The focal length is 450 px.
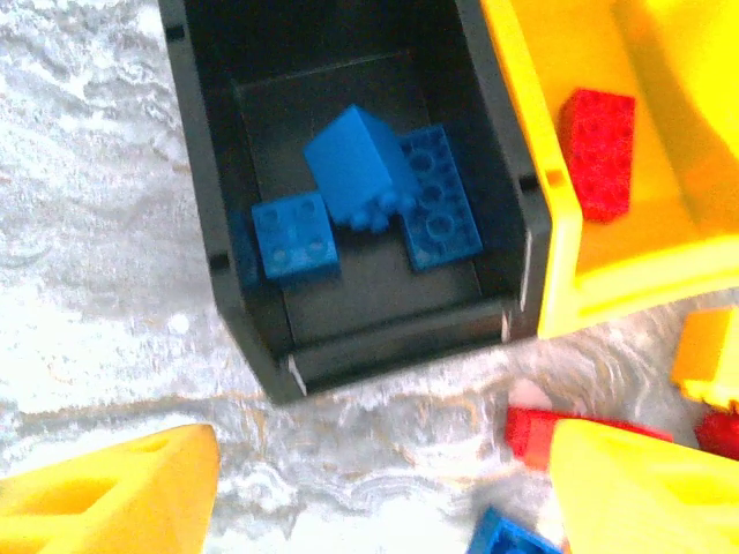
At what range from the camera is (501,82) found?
6.61 inches

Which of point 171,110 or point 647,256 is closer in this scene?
point 647,256

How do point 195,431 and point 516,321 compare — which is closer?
point 195,431

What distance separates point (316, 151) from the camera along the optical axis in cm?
19.7

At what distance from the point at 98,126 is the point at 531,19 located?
0.25 m

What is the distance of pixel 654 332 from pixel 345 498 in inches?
7.02

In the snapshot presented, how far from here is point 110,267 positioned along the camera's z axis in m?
0.23

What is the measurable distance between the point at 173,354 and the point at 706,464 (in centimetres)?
21.9

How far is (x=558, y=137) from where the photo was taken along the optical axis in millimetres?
241

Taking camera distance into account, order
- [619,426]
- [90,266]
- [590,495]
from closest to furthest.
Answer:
[590,495]
[619,426]
[90,266]

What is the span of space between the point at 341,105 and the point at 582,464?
0.22 metres

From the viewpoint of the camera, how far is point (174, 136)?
0.24 metres

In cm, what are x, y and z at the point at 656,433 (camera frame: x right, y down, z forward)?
(12.5, 6.9, 19.9)

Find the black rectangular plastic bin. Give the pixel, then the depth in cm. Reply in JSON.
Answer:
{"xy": [393, 347], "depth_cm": 19.0}

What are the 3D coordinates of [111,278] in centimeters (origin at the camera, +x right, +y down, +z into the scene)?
(-13.6, 0.1, 23.1)

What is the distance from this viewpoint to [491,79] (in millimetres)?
168

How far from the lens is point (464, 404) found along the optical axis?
22.6cm

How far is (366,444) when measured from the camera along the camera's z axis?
0.22m
